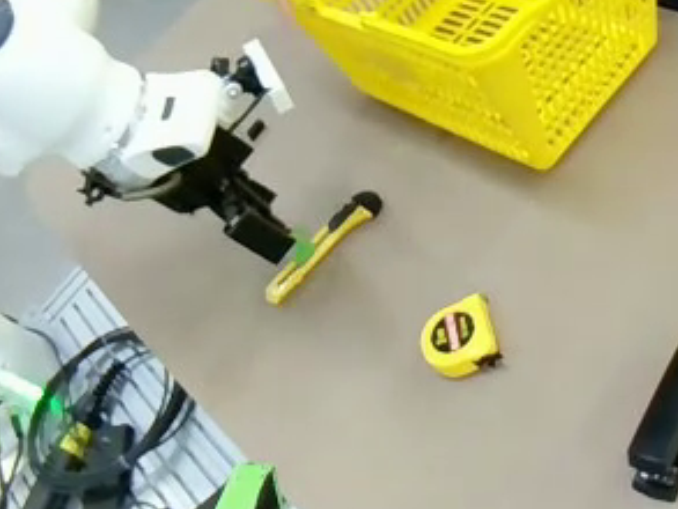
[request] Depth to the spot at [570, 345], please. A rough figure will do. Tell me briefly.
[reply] Looks like 25 inches.
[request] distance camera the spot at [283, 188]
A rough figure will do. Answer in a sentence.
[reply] The depth is 35 inches.
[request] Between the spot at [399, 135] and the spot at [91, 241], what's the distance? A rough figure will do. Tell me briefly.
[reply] ~16 inches
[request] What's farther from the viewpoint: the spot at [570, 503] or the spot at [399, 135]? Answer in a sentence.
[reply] I'd go with the spot at [399, 135].
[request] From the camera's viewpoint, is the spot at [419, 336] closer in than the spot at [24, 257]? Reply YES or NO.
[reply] YES
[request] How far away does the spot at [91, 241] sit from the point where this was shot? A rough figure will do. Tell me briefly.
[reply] Somewhere near 40 inches.
